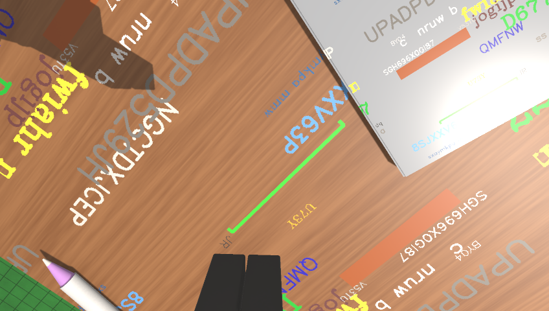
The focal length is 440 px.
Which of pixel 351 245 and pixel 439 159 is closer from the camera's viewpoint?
pixel 439 159

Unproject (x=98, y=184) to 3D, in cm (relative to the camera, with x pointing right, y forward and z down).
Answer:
(-8.9, 22.3, 1.5)

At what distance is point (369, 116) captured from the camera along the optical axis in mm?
190

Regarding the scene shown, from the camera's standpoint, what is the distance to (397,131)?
192 millimetres

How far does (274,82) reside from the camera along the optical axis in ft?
0.649

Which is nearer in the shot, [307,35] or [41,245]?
[307,35]

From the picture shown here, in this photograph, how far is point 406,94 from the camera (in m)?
0.186

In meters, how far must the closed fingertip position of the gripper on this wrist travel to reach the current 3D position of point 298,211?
0.098

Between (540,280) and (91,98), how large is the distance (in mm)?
244

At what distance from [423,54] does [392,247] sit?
3.98 inches

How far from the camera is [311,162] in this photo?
212 mm

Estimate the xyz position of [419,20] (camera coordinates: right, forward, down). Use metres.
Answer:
(0.057, 0.174, -0.053)

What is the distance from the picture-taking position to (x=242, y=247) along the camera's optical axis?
233 millimetres

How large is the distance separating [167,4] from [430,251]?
174 mm

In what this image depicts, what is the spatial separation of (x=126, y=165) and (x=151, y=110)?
33 mm

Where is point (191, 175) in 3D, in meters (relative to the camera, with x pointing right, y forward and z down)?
(-0.041, 0.218, 0.010)

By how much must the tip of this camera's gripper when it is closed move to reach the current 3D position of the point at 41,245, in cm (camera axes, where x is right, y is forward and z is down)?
(-11.9, 11.3, 1.6)

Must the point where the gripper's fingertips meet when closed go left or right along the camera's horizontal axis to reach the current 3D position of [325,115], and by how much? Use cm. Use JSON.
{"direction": "right", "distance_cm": 3.2}

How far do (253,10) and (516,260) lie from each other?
181 mm

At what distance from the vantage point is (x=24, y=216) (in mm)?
233

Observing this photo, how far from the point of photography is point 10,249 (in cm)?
24.2

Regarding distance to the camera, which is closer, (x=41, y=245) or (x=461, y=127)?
(x=461, y=127)

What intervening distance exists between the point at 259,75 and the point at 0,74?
0.120 meters

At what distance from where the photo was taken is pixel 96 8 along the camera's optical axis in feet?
0.623
